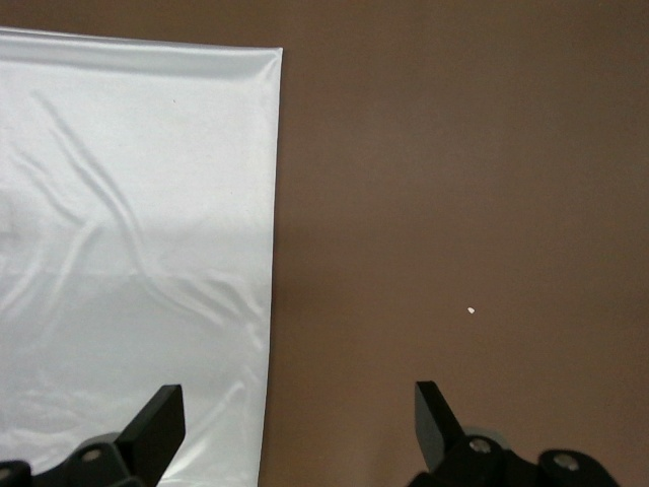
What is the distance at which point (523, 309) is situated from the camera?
1.930 feet

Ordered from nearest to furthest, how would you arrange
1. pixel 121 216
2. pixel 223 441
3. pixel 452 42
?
pixel 452 42 → pixel 121 216 → pixel 223 441

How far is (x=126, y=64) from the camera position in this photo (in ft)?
1.770

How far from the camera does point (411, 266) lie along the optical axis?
57.9 centimetres

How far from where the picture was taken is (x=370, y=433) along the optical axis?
61.8 centimetres

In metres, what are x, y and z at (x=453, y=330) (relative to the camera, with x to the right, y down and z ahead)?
(0.192, 0.129, 0.593)

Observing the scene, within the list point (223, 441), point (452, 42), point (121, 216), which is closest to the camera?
point (452, 42)

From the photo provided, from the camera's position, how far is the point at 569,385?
23.82 inches

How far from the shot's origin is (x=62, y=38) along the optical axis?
1.753 ft

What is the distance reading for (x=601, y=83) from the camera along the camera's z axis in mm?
541

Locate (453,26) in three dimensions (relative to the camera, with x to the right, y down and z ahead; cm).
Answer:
(17.4, -29.9, 53.3)

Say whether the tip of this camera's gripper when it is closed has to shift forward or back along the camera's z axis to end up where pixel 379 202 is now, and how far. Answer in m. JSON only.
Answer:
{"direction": "forward", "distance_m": 0.403}

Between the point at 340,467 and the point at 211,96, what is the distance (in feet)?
1.964

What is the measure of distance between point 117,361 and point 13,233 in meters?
0.242

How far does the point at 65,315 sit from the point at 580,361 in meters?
0.792

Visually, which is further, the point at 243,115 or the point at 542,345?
the point at 542,345

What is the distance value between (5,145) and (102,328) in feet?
0.971

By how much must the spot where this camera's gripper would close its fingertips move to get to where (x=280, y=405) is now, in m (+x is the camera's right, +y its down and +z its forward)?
(-0.062, 0.191, 0.448)

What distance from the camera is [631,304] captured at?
586 millimetres

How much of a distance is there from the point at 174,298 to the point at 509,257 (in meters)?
0.502

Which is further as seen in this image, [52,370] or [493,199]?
[52,370]

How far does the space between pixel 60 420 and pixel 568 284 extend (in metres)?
0.815

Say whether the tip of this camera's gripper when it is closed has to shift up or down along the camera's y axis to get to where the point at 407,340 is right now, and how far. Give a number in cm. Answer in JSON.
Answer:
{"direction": "down", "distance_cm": 8.5}

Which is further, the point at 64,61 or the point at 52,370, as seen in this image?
the point at 52,370

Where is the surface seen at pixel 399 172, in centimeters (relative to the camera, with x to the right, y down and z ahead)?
(10.3, -10.3, 56.1)

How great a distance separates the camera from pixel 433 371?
60.3 cm

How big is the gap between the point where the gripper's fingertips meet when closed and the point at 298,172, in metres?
0.430
